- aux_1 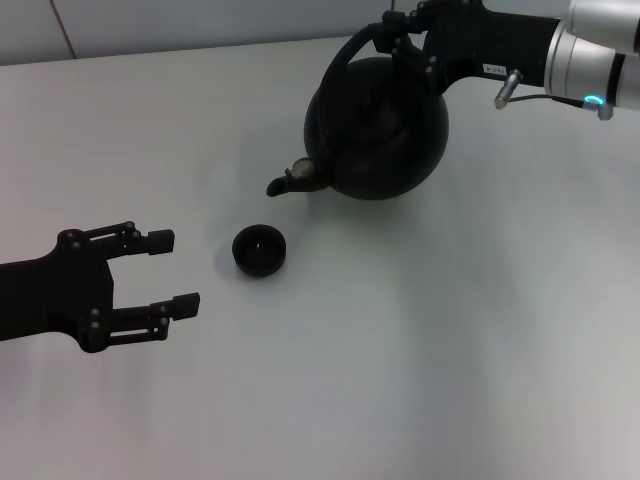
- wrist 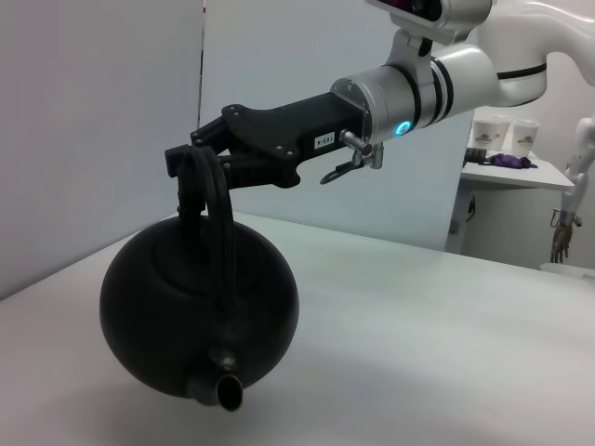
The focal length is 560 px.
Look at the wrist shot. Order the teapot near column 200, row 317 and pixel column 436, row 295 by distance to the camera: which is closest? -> The teapot near column 200, row 317.
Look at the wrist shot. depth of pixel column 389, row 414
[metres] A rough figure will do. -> 0.44 m.
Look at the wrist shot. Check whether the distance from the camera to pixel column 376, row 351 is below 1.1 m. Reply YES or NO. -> YES.
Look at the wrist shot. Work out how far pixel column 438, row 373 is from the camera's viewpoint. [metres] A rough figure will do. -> 0.50 m.
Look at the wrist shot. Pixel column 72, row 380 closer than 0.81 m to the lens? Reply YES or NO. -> YES.
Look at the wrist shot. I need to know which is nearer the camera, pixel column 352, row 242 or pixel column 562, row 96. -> Pixel column 352, row 242.
